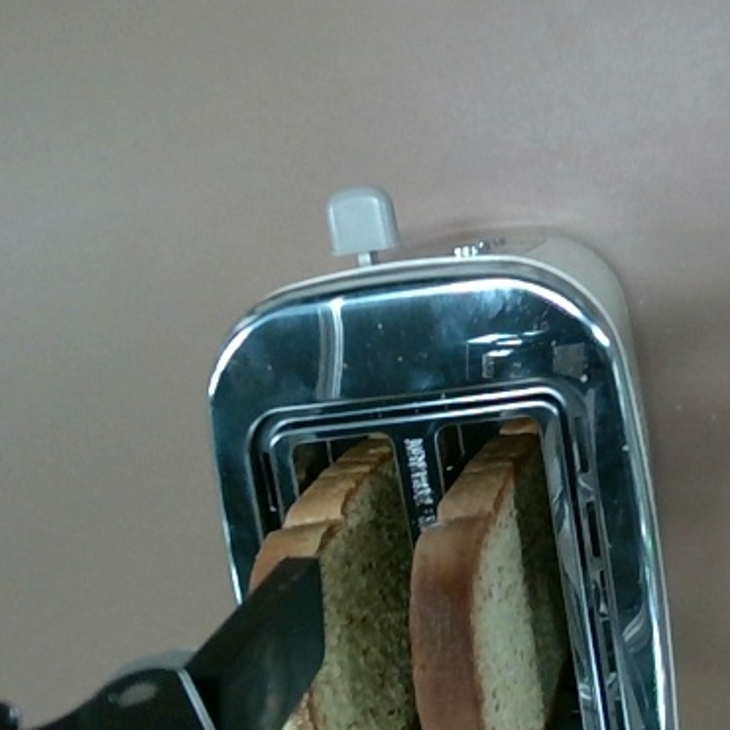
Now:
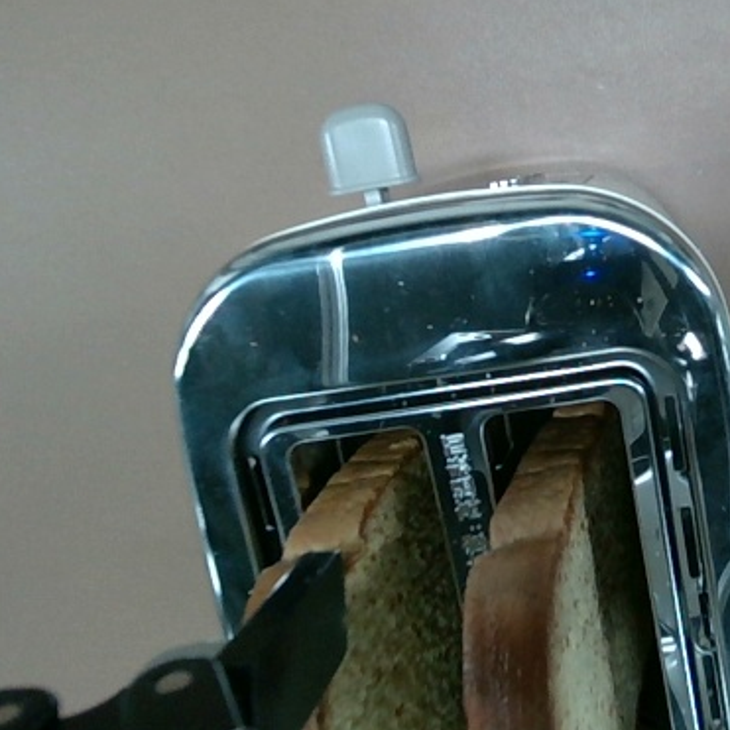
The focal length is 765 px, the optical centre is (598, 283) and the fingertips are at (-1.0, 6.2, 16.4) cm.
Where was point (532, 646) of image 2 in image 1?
[460, 590]
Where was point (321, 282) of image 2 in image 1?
[322, 322]
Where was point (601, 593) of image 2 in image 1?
[526, 570]
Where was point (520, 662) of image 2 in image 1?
[450, 599]
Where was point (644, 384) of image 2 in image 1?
[558, 406]
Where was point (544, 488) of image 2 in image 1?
[481, 482]
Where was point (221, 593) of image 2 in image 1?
[233, 559]
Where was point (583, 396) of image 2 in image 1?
[513, 414]
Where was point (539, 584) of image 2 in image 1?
[469, 547]
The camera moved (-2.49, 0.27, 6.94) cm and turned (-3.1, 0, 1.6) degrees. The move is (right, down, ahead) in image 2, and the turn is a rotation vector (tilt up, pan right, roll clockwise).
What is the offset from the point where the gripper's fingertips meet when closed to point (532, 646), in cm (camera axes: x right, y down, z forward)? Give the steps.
Same point in image 1: (460, 590)
Lens distortion: small
With the camera's turn undone = (460, 590) rotated by (3.1, 0, -1.6) degrees = (471, 547)
Shift in y = 547 − 646 = -99 px
Pixels from centre = 547 − 283 = 264 px
Depth = (focal length × move down − pixels from centre × move ahead) ÷ shift = (765 × 0.27 − 264 × 6.94) ÷ (-99) = (206.55 − 1832.16) ÷ (-99) = -1625.61 ÷ (-99) = 16.4 cm
Right of the camera = (x − centre x) × depth ÷ focal length = (532 − 598) × 16.4 ÷ 765 = -1.4 cm
Down from the camera = (y − centre y) × depth ÷ focal length = (646 − 283) × 16.4 ÷ 765 = 7.8 cm
From the fingertips = (right, down, depth) − fingertips = (-1.4, 7.8, 16.4) − (-1.0, 6.2, 16.4) = (-0.4, 1.6, 0.0) cm
Would closing now pinch that exact spot? maybe
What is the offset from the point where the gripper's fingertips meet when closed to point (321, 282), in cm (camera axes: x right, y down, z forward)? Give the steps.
Same point in image 1: (322, 322)
Lens distortion: small
With the camera's turn undone = (322, 322) rotated by (3.1, 0, -1.6) degrees = (323, 288)
Shift in y = 288 − 282 = 6 px, too small to triangulate
Depth ≈ 19.1 cm
Right of the camera = (x − centre x) × depth ÷ focal length = (321 − 598) × 19.1 ÷ 765 = -6.9 cm
Down from the camera = (y − centre y) × depth ÷ focal length = (282 − 283) × 19.1 ÷ 765 = 0.0 cm
From the fingertips = (right, down, depth) − fingertips = (-6.9, 0.0, 19.1) − (-1.0, 6.2, 16.4) = (-5.9, -6.2, 2.7) cm
Would closing now pinch that exact spot? no
